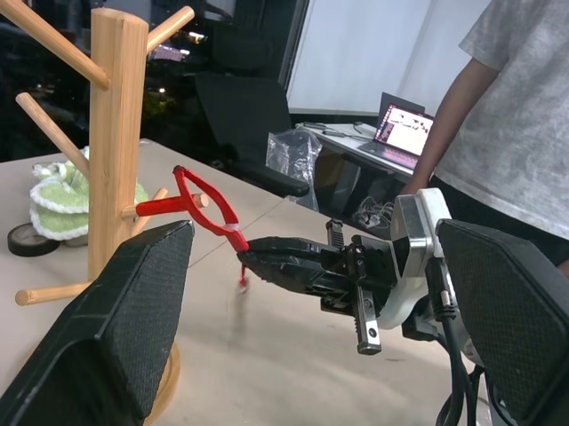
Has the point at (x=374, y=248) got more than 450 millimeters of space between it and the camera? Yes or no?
No.

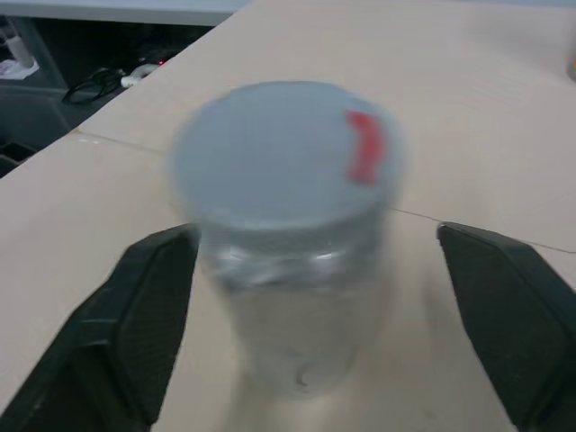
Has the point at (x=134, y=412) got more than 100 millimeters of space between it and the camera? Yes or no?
No.

